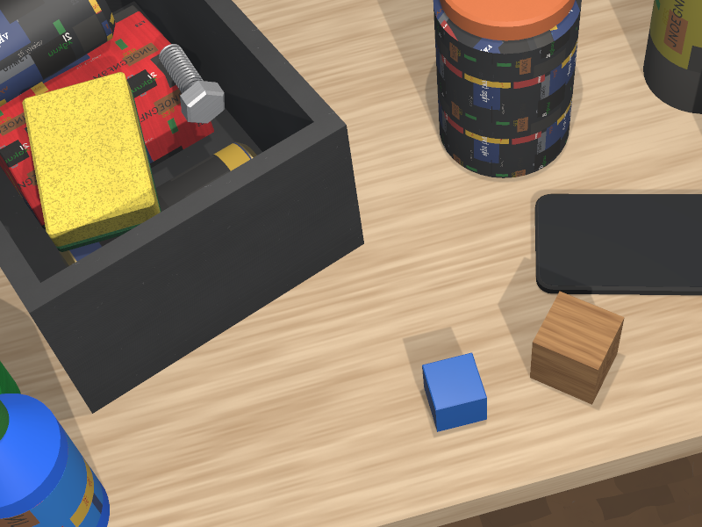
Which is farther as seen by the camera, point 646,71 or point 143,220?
point 646,71

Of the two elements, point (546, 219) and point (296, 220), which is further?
point (546, 219)

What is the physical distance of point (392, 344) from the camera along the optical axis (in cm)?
72.5

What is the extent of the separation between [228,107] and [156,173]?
6.9 cm

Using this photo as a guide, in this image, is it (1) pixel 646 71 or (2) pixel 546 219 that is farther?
(1) pixel 646 71

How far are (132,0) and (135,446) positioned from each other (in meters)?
0.366

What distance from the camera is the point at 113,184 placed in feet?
2.274

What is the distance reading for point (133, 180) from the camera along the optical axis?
693mm

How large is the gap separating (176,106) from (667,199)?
320 mm

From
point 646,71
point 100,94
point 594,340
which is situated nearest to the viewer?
point 594,340

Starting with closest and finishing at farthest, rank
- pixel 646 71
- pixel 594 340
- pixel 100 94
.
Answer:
pixel 594 340 < pixel 100 94 < pixel 646 71

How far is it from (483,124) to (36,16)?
0.920 feet

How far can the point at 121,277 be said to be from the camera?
2.110 ft

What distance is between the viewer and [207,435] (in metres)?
0.704

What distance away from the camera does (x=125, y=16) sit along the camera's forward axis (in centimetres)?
80.6

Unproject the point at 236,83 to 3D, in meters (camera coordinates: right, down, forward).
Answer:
(-0.074, -0.116, 0.773)

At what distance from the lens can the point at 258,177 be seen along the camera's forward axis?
2.142 ft

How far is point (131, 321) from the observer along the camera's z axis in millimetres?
676

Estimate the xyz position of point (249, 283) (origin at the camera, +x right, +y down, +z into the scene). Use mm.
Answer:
(-61, 12, 720)

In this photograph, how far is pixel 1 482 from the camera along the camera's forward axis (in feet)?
1.911

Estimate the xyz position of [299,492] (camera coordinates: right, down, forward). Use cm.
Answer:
(-2.9, 13.0, 67.9)

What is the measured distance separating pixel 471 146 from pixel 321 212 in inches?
4.51

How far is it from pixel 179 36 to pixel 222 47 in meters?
0.095
